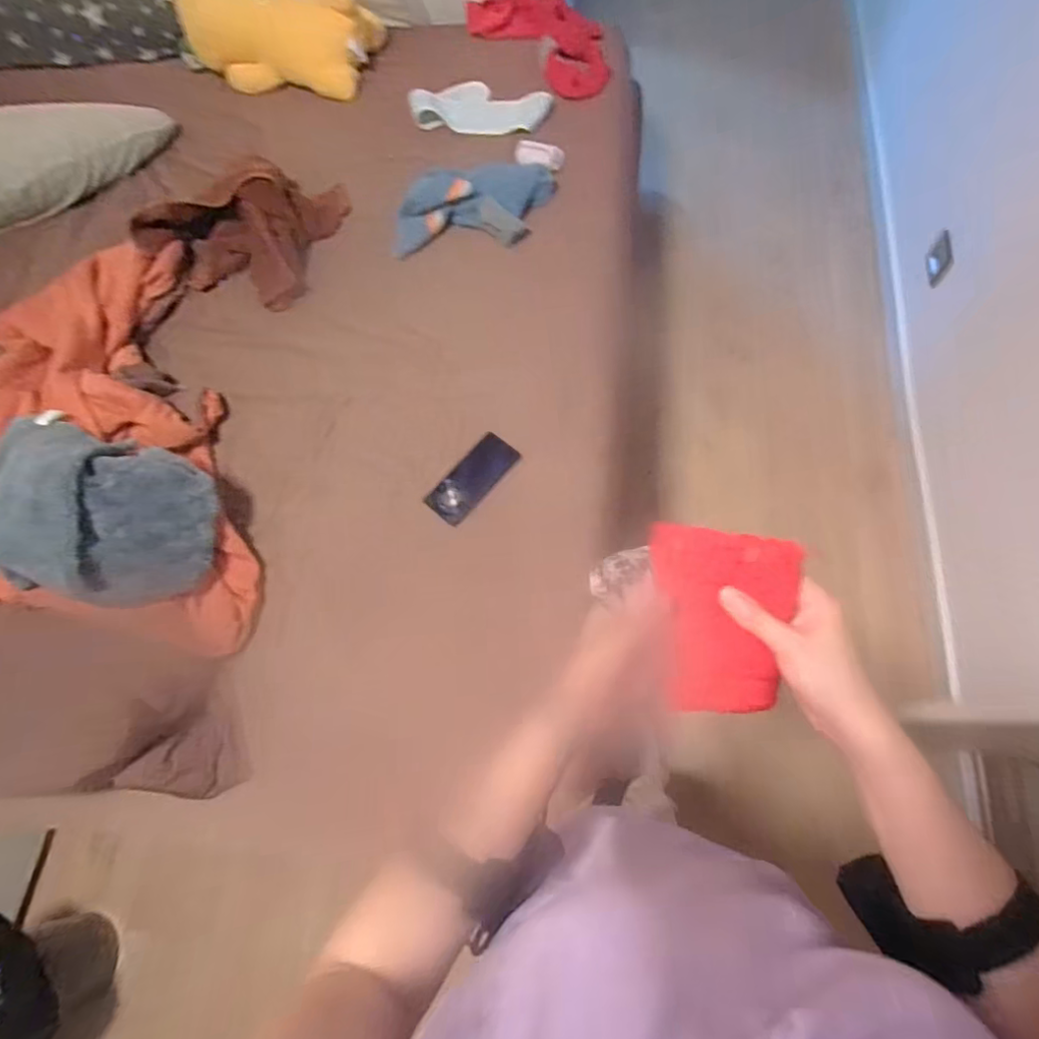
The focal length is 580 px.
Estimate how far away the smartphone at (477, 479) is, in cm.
96.6
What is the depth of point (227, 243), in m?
1.103
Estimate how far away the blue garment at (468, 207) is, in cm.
113.2
